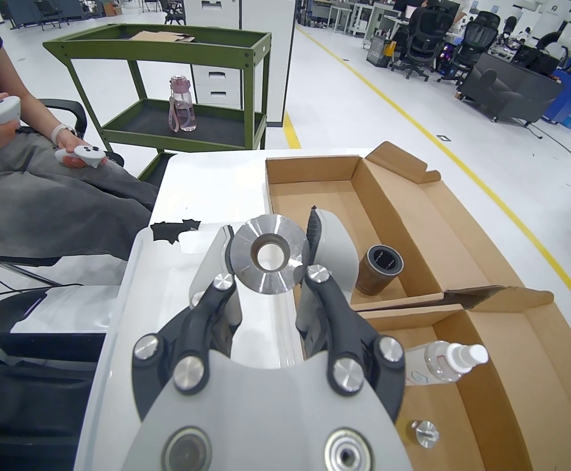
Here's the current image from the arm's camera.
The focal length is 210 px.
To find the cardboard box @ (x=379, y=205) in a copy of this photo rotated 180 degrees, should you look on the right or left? left
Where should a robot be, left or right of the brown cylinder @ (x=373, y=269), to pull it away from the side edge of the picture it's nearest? left
